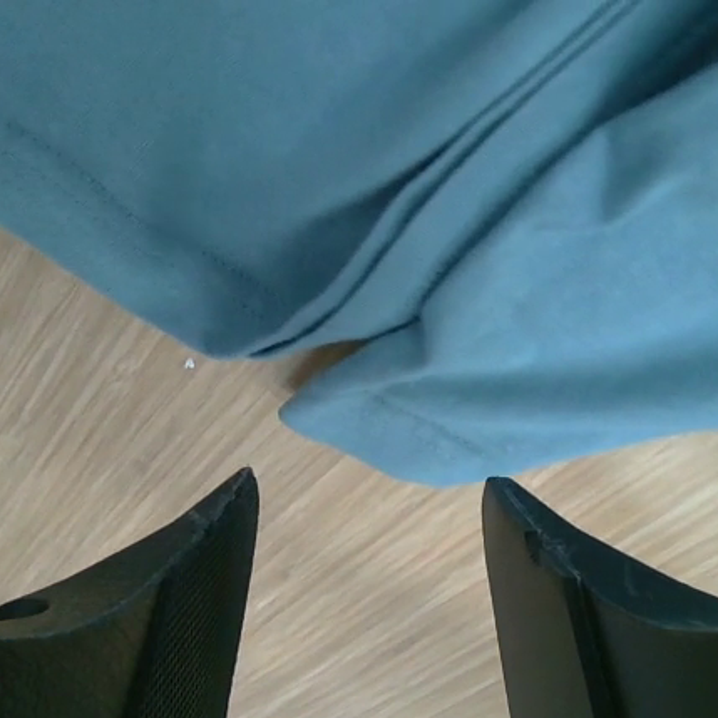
Which way, and how far, should the hand shift sideways to be centered on the dusty blue-grey cloth t-shirt at (x=594, y=225)? right by 48 mm
Give the along-axis distance from the fingertip plane to the dusty blue-grey cloth t-shirt at (x=594, y=225). 40 mm
